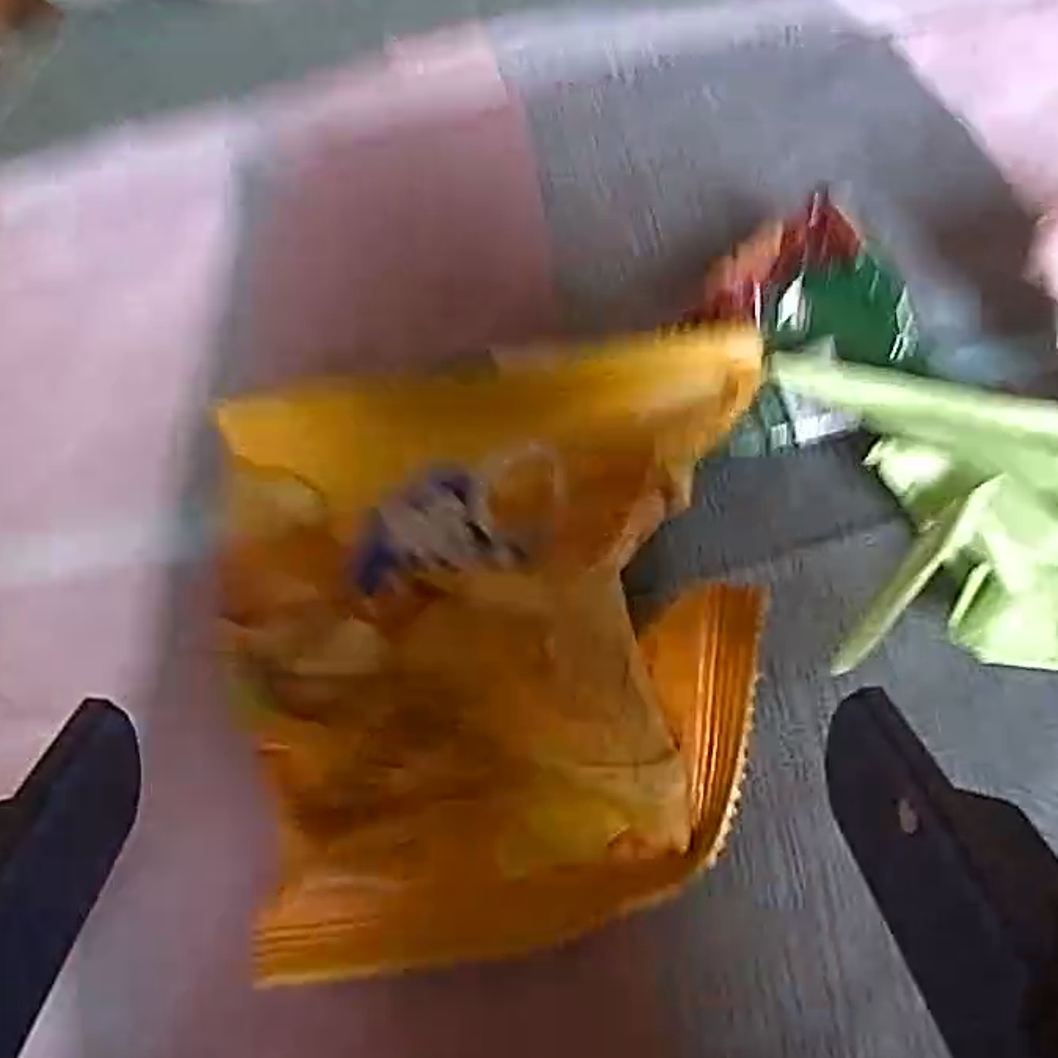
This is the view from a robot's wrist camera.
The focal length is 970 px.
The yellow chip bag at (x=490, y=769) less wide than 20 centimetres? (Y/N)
Y
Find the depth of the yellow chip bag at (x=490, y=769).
approximately 6.7 inches
